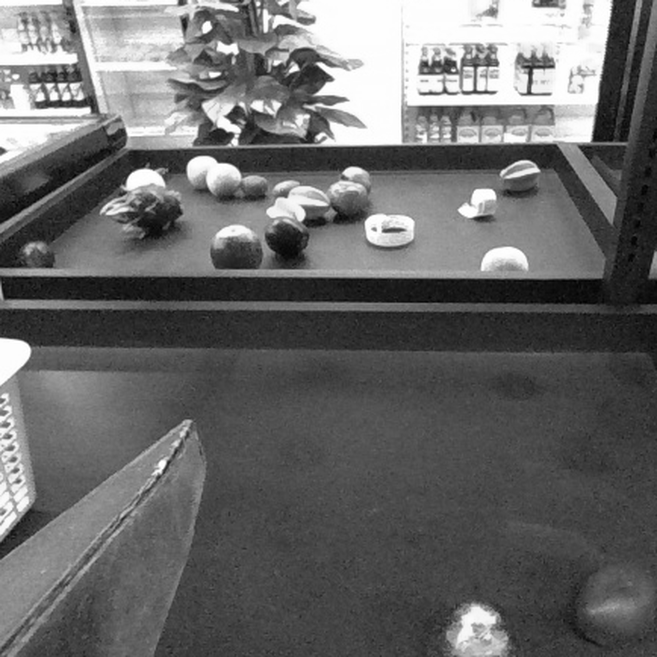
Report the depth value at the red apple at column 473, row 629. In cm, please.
From the viewpoint of this photo, the red apple at column 473, row 629 is 45.3 centimeters away.
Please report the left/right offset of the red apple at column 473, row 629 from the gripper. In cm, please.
The horizontal offset in the image from the tool tip to the red apple at column 473, row 629 is 5.6 centimeters to the right.
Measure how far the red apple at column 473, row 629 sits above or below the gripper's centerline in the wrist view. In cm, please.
To line the gripper up with the red apple at column 473, row 629 in its own frame, it must move 37.2 centimeters down.
